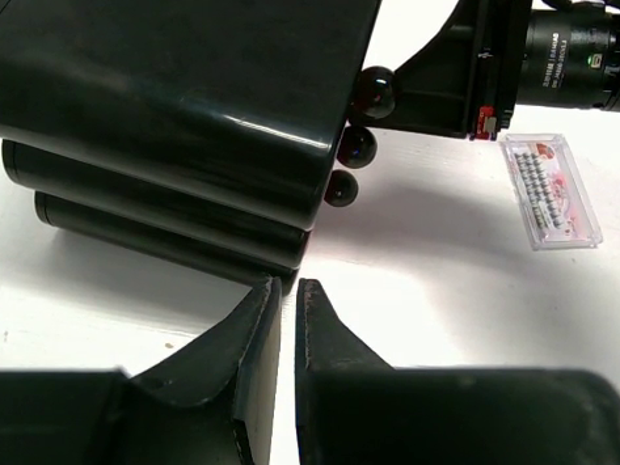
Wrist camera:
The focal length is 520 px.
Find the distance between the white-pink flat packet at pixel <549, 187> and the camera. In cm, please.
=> 48.6
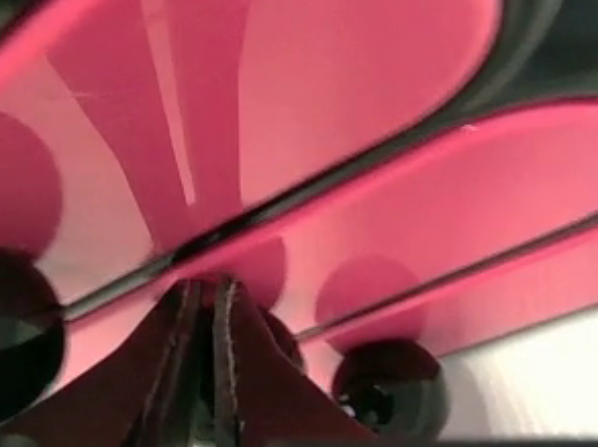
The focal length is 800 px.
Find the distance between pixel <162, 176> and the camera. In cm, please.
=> 10.5
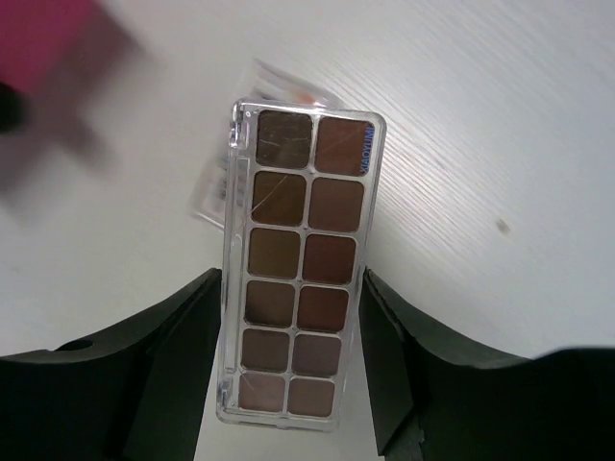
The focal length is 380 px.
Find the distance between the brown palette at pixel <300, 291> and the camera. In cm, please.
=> 13.9
